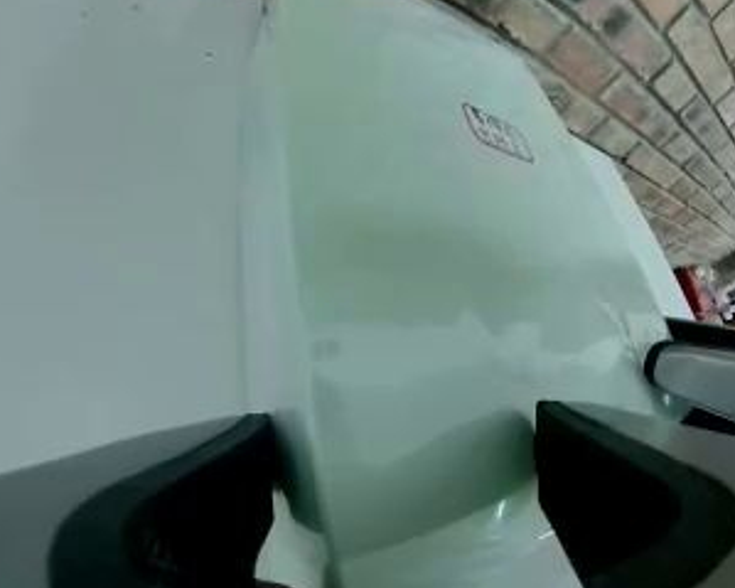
depth at the spot at pixel (719, 84) ... 366 mm
the spot at pixel (72, 156)-the sheet at (419, 252) closer to camera ... the sheet at (419, 252)
the spot at pixel (217, 298) z distance from camera ... 148 mm
deeper of the spot at pixel (65, 294) and the spot at pixel (355, 535) ... the spot at pixel (65, 294)
the spot at pixel (328, 468) z-depth ... 75 mm
the spot at pixel (328, 468) to the sheet at (419, 252) dist ... 60 mm
depth of the spot at pixel (699, 281) ... 1181 mm
